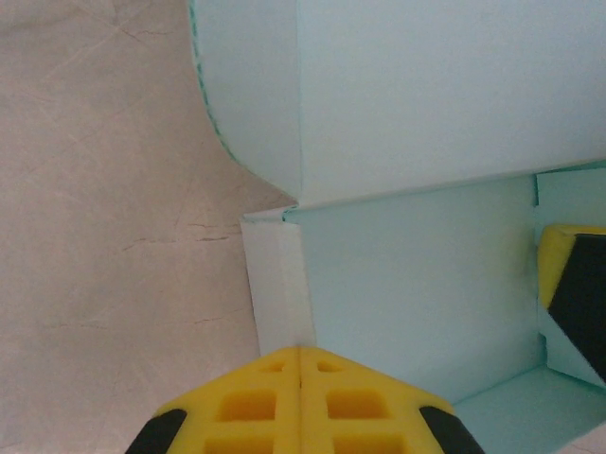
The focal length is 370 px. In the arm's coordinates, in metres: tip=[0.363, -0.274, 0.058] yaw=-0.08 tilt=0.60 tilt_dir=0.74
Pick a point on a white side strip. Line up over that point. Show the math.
White side strip: at (276, 285)
Going straight down, the gripper lands at: (260, 334)
Error right in the image ≈ -0.003 m
Error up in the image ≈ 0.020 m
Image right, in the arm's axes = (cos(yaw), sin(yaw)) = (cos(-0.08), sin(-0.08)) = (0.997, -0.080)
Image up, in the arm's axes = (-sin(yaw), cos(yaw)) = (0.080, 0.997)
Move = error right × image right + error up × image up = -0.003 × (0.997, -0.080) + 0.020 × (0.080, 0.997) = (-0.001, 0.020) m
Target = tip + move = (0.363, -0.274) + (-0.001, 0.020) = (0.362, -0.254) m
Length of the move = √((-0.001)² + 0.020²) = 0.02002 m
Lined up before moving (within 0.02 m)? 0.02002 ≥ 0.02, so no
